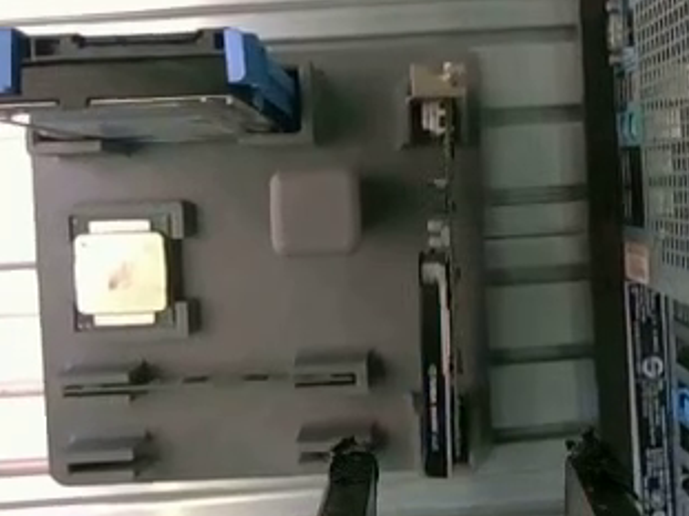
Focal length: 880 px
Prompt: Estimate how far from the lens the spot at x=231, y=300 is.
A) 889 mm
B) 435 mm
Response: B) 435 mm

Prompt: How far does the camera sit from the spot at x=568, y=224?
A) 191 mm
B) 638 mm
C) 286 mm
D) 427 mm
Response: D) 427 mm

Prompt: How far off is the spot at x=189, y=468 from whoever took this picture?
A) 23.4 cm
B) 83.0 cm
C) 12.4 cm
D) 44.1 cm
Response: D) 44.1 cm

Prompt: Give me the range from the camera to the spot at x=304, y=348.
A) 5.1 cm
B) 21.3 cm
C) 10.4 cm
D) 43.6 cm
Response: D) 43.6 cm

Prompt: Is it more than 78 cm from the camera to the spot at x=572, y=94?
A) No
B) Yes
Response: A) No

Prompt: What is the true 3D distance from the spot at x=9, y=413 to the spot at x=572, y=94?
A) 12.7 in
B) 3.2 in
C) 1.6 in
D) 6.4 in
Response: A) 12.7 in

